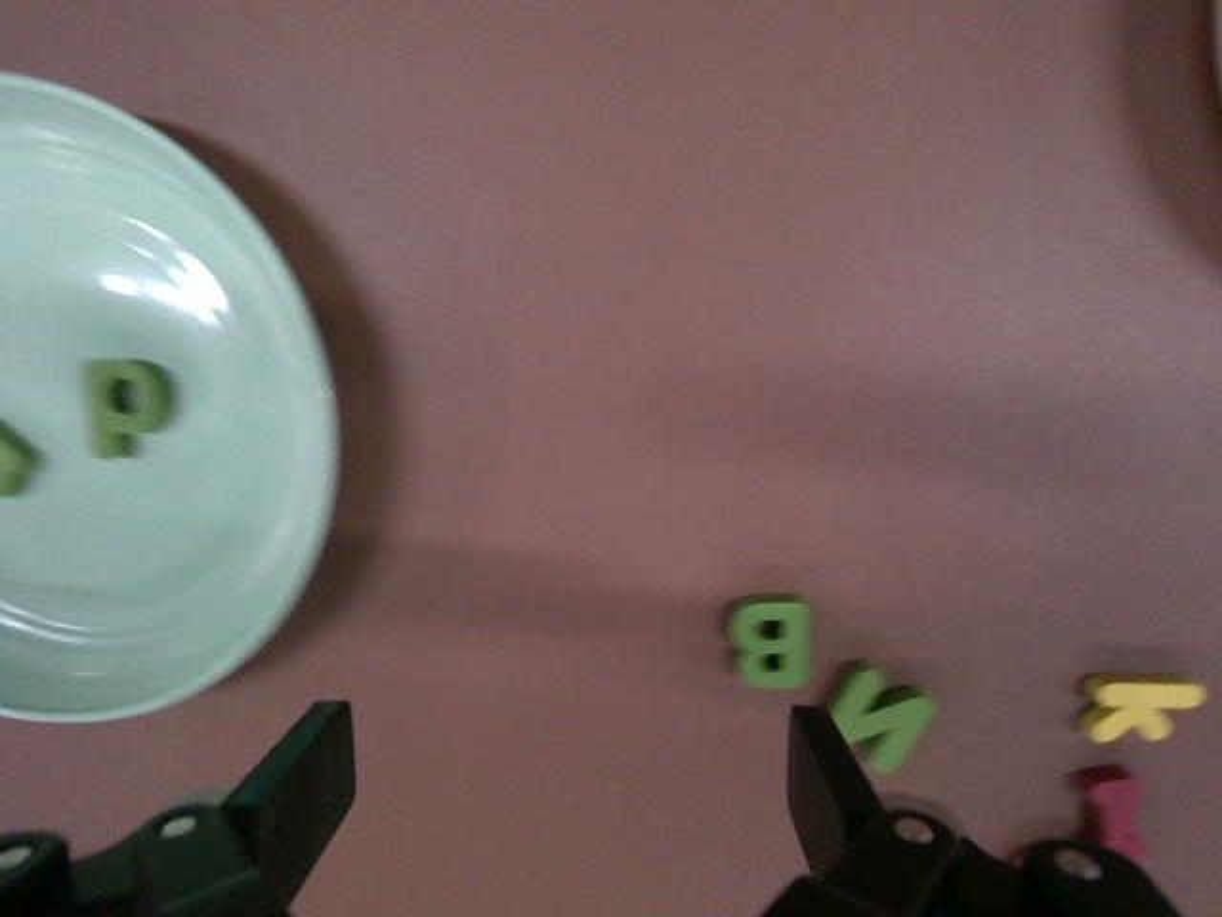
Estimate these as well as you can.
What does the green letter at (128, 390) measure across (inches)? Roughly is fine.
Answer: 1 in
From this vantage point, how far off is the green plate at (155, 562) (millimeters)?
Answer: 254 mm
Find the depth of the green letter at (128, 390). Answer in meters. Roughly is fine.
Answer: 0.24 m
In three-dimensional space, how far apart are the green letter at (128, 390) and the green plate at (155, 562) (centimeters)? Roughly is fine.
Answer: 6 cm
